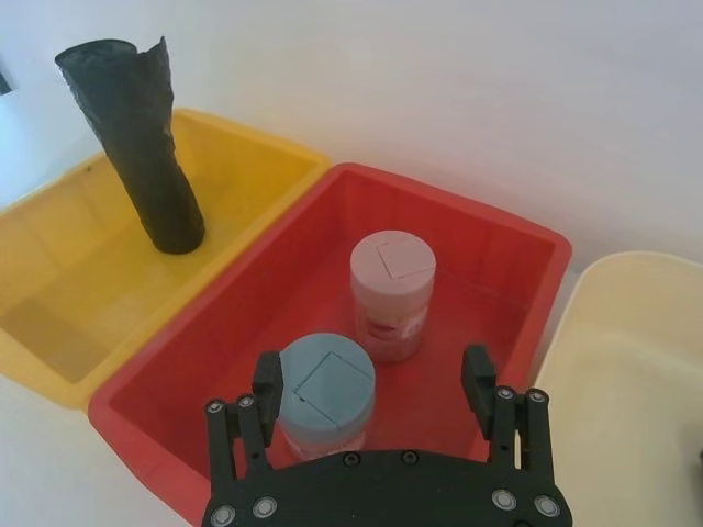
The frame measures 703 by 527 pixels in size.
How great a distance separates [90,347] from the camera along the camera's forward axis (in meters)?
0.33

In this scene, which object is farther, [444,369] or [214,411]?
[444,369]

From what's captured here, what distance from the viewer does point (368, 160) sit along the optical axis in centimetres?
42.0

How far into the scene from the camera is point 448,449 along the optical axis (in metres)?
0.27

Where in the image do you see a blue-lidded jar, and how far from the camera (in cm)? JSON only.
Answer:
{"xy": [326, 389], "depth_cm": 20.5}

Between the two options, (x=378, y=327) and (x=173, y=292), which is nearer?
(x=378, y=327)

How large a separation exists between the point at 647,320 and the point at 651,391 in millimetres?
47

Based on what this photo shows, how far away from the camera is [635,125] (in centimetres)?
28.2

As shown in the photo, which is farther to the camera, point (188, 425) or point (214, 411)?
point (188, 425)

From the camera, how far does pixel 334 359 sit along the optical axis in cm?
21.6

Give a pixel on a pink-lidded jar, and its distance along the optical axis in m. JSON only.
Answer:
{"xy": [392, 290], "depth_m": 0.250}

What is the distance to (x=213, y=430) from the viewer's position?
13.9cm

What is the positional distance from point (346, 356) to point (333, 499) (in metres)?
0.12

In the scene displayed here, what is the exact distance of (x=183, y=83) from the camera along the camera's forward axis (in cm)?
48.1

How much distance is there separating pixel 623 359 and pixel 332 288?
22.1 centimetres

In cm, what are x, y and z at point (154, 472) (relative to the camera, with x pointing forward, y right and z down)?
(19.4, -9.1, 9.5)

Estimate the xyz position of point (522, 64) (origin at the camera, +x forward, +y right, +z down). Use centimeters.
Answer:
(29.8, 11.7, -13.9)

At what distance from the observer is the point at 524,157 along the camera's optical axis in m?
0.34

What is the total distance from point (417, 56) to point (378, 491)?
1.051ft
